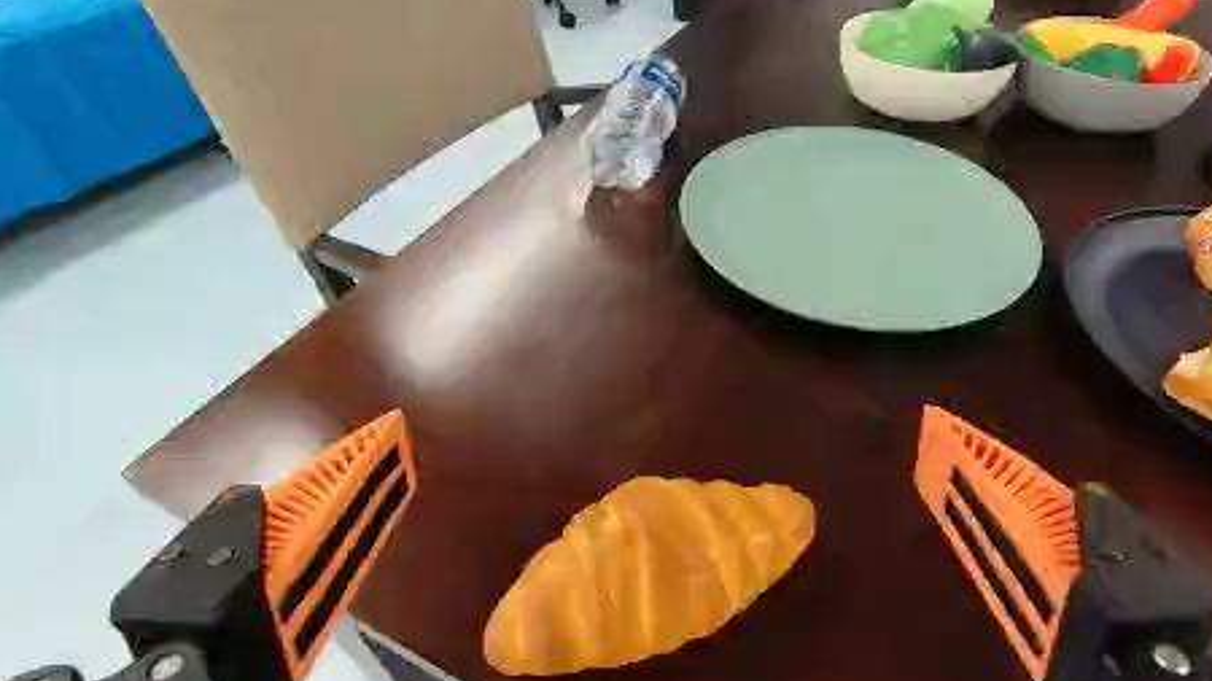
Question: Estimate the true distance between the grey bowl located at [1127, 103] and the black plate located at [1137, 302]. (in m)
Answer: Just about 0.233 metres.

Question: Which sits further from the lens, the white bowl located at [922, 92] or the croissant located at [650, 574]?
Answer: The white bowl, by depth.

Question: From this vantage point, how far off is the green plate located at [860, 224], in m?
Answer: Close to 0.486 metres.

Question: More than 0.1 metres wide: is that true of the croissant located at [650, 574]? (yes/no)
Answer: No.

Question: What's the span of the croissant located at [650, 574] along its longest direction, in m?
Answer: I make the croissant located at [650, 574] about 0.131 metres.

Question: Do you think the dark bench located at [491, 302] or the grey bowl located at [1127, 103] is closer to the camera?
Answer: Going with the dark bench.

Question: Guess how far the black plate located at [1137, 302] is from the lens. (in m)
Answer: The black plate located at [1137, 302] sits about 0.415 metres away.

